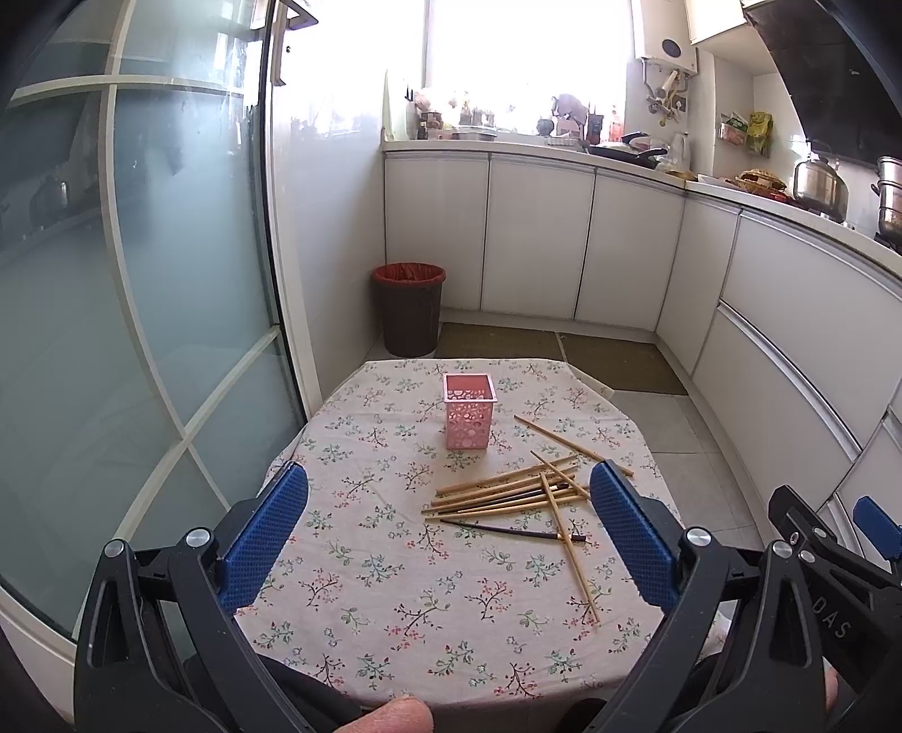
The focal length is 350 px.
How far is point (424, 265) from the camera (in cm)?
130.8
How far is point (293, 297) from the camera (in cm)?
52.4
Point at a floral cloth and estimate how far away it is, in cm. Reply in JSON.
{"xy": [383, 604], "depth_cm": 33.1}
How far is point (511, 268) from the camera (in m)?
1.334
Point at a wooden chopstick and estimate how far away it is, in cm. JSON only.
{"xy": [562, 530], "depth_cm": 41.3}
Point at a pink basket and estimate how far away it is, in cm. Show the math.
Location: (461, 428)
Edge pixels: (469, 373), (470, 449)
Size in the image = sqrt((470 - 469)**2 + (449 - 373)**2) = 76 px
Physical size ~ 12.1 cm
Distance = focal length * physical size / size in the image = 350 * 12.1 / 76 = 55.7 cm
